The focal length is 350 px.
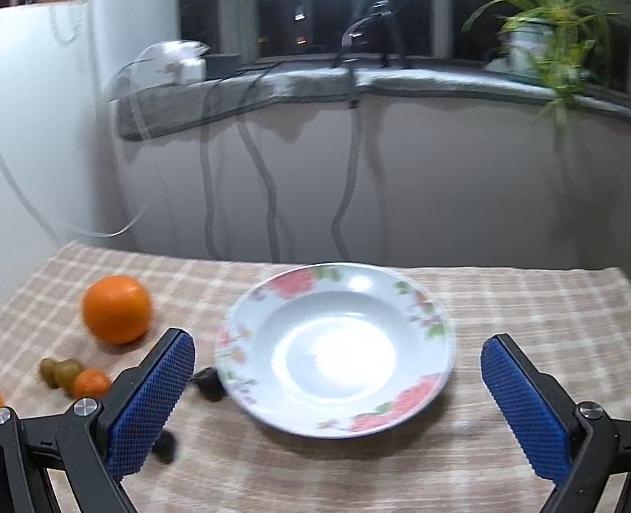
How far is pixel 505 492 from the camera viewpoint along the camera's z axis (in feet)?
0.528

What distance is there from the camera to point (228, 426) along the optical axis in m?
0.230

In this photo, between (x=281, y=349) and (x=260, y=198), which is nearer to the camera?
(x=281, y=349)

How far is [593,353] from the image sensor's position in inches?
9.43

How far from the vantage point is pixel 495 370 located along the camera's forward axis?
9.6cm

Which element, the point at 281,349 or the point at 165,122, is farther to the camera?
the point at 165,122

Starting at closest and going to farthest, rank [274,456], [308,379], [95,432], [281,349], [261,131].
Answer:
[95,432]
[274,456]
[308,379]
[281,349]
[261,131]

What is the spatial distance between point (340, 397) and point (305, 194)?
367 millimetres

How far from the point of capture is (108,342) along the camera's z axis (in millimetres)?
282

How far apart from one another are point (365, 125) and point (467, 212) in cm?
21.3

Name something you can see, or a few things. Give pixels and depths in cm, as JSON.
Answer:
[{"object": "plate", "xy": [335, 348], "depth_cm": 28.3}]

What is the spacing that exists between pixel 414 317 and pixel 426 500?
15.3 cm

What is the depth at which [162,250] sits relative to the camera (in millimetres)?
661

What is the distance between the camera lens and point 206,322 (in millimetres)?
323

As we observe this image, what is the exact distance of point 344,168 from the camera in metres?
0.510

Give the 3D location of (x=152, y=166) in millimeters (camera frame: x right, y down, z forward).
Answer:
(-293, -156, 558)

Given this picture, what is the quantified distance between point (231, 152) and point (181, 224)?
7.23 inches

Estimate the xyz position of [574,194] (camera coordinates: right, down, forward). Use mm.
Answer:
(433, -98, 456)
